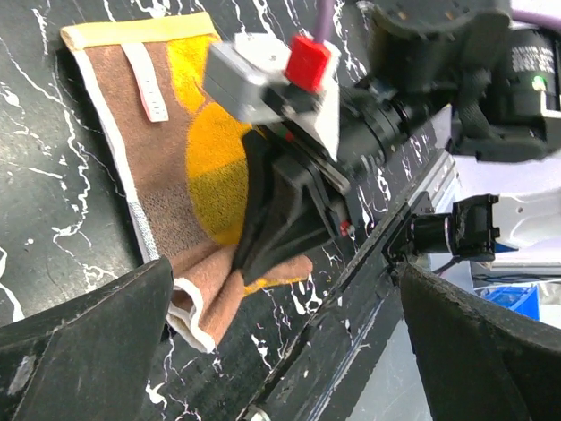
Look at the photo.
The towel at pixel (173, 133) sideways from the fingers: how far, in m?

0.083 metres left.

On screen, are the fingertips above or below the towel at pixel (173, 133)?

Below.

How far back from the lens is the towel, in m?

~0.282 metres.

